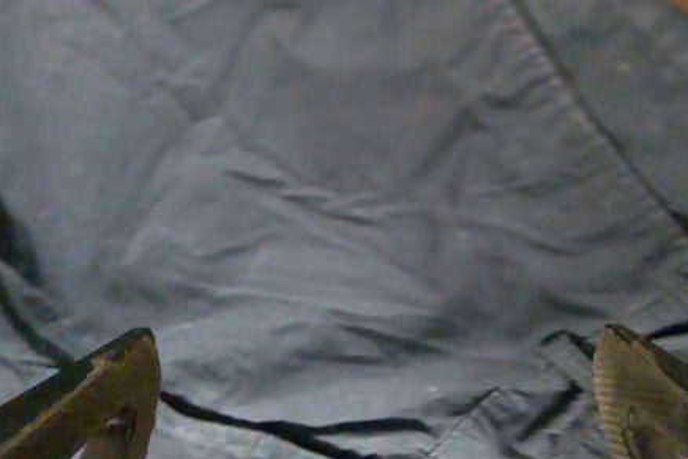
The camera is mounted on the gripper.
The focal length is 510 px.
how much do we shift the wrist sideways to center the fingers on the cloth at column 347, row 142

1.1 cm left

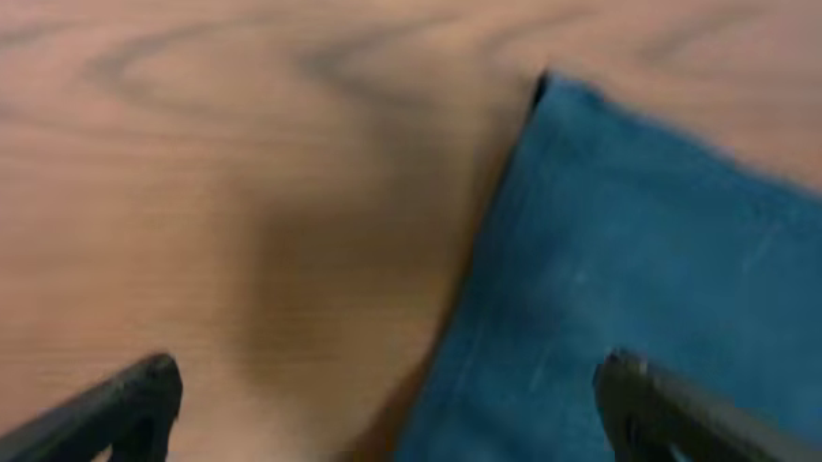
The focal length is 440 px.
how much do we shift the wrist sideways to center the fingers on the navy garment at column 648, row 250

12.6 cm right

